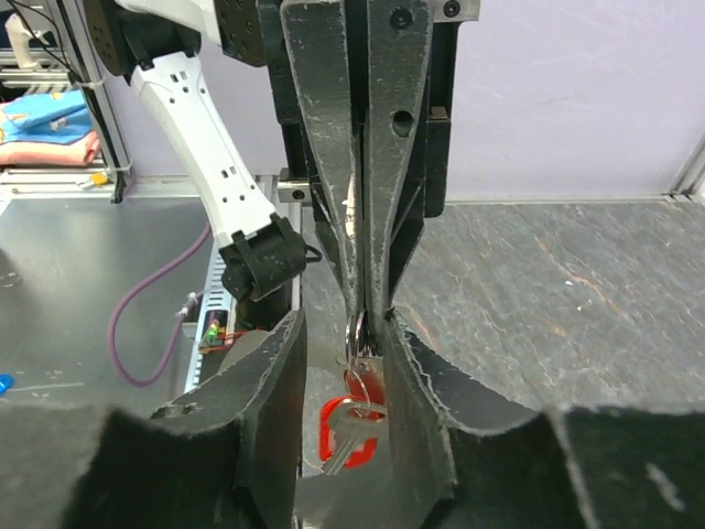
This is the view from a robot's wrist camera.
Between pixel (422, 299) and pixel (266, 421), the one more in the foreground is pixel (266, 421).
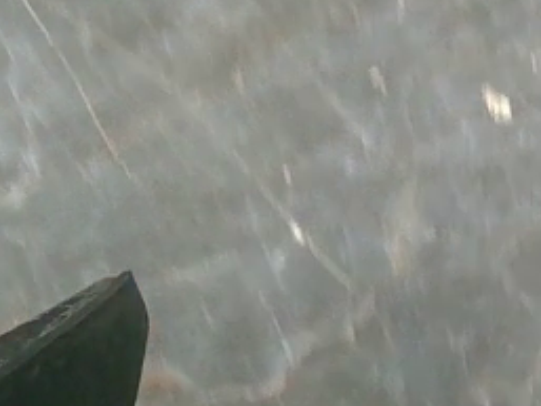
Between pixel (110, 80) and pixel (209, 356), the one more in the foreground is pixel (209, 356).
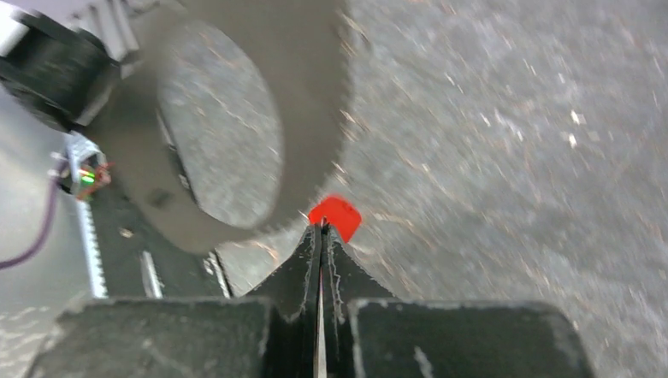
Between pixel (108, 281) and pixel (601, 244), the one more in the foreground is pixel (601, 244).
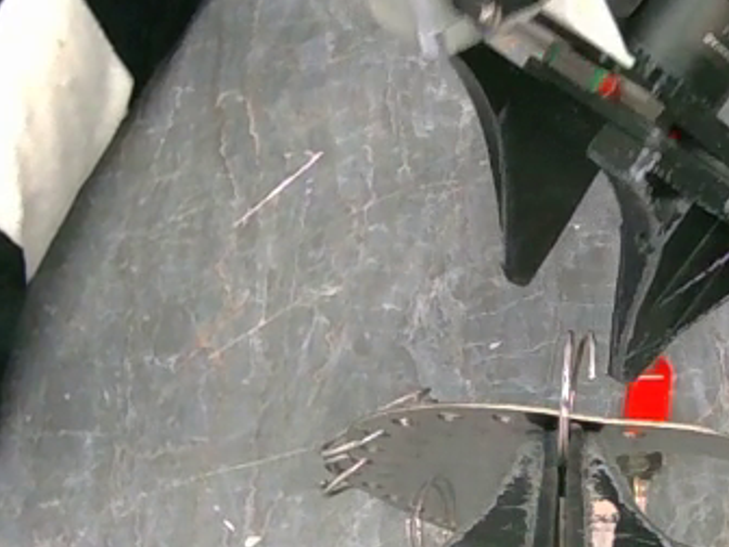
Between pixel (482, 374) and pixel (721, 85), the one more in the foreground is pixel (721, 85).
